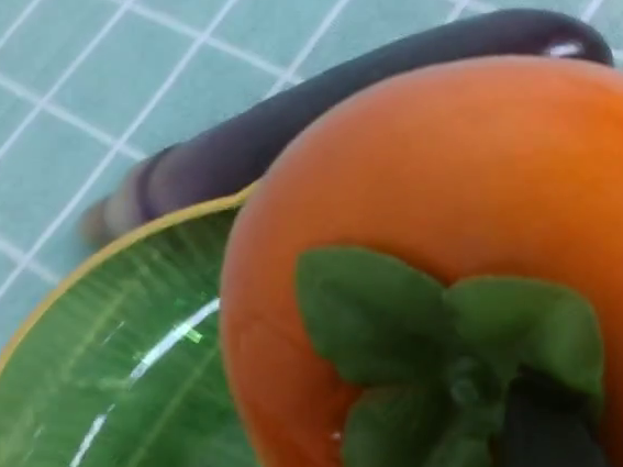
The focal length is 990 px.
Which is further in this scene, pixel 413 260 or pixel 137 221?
pixel 137 221

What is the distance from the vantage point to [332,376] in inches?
4.55

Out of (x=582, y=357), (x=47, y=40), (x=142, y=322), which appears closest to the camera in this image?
(x=582, y=357)

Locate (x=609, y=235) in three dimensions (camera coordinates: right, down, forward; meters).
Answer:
(0.031, 0.000, 0.102)

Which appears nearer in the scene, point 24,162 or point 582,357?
point 582,357

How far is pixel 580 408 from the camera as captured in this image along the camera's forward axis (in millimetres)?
102

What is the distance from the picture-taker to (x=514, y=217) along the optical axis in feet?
0.344

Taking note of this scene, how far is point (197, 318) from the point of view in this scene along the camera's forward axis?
28.7 cm

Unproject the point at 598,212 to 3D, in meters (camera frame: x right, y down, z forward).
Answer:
(0.030, -0.002, 0.103)

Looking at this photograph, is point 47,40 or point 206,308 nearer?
point 206,308

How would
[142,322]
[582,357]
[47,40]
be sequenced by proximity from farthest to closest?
[47,40] → [142,322] → [582,357]

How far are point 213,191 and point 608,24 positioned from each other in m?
0.142

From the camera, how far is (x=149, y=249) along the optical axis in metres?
0.287

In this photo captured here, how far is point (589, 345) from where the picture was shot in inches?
3.93

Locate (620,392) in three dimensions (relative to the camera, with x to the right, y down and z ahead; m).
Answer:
(0.032, 0.016, 0.102)

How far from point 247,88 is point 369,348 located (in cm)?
26.5

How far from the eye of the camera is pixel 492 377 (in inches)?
4.21

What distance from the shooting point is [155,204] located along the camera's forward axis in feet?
1.037

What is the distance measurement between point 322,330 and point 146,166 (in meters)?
0.237

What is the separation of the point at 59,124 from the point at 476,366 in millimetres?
308

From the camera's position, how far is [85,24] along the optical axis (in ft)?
1.356

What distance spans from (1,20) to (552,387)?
38.1 cm

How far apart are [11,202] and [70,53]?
7.2 centimetres
